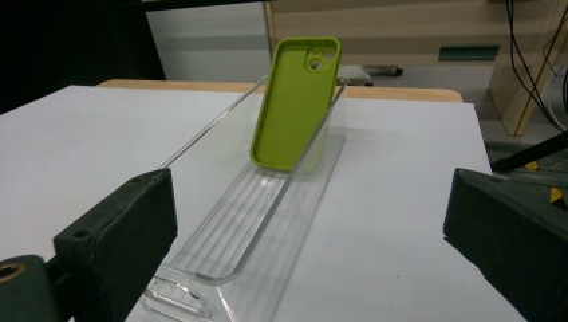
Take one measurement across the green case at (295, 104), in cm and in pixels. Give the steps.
Real size ≈ 15.4 cm
Edges: (279, 170), (312, 38)
Size in the image = √((312 − 279)² + (170 − 38)²) = 136 px
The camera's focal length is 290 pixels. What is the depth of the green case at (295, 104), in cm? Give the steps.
Depth = focal length × real size / size in the image = 290 × 15.4 / 136 = 32.8 cm
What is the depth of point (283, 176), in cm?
30.1
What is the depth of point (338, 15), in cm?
133.7
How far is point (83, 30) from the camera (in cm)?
134.2
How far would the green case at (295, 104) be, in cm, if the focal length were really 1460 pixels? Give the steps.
Depth = focal length × real size / size in the image = 1460 × 15.4 / 136 = 165.3 cm
